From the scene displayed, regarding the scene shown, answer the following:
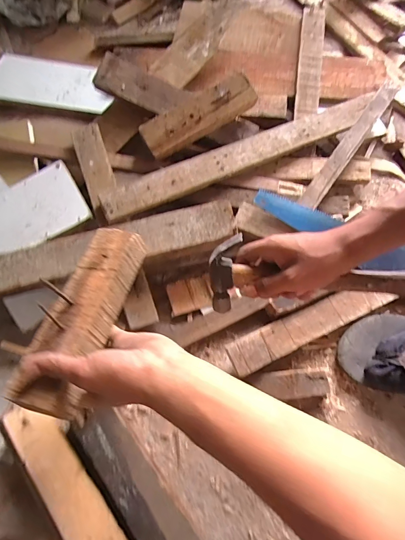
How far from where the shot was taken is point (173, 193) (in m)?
0.56

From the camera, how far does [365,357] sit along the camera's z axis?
48.5 centimetres

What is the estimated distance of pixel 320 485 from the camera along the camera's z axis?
0.22m

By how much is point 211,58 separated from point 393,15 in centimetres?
47.8

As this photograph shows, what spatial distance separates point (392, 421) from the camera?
0.47m

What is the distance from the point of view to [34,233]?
1.804 ft

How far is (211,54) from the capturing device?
680 millimetres

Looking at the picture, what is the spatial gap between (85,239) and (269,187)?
316 mm

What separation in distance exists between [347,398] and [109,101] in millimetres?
670

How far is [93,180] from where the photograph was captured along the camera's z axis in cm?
57.5

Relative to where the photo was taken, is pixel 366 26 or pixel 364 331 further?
pixel 366 26

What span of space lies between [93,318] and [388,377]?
0.39 metres

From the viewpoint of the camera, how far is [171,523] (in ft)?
1.31

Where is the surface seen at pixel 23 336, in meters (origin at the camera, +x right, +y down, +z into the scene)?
(-0.272, 0.100, 0.524)

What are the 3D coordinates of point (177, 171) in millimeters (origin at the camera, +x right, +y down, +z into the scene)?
(-41, -164, 574)

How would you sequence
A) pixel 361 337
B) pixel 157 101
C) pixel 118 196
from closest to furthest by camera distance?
pixel 361 337 → pixel 118 196 → pixel 157 101

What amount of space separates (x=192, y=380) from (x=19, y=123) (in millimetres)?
630

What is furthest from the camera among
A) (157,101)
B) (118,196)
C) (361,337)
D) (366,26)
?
(366,26)

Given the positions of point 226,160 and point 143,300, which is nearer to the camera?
point 143,300

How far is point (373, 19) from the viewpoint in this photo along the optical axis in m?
0.81

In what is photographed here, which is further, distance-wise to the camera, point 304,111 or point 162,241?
point 304,111

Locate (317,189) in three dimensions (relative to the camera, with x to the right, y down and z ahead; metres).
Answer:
(0.188, -0.132, 0.567)

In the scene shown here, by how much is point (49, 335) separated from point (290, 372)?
1.041 feet
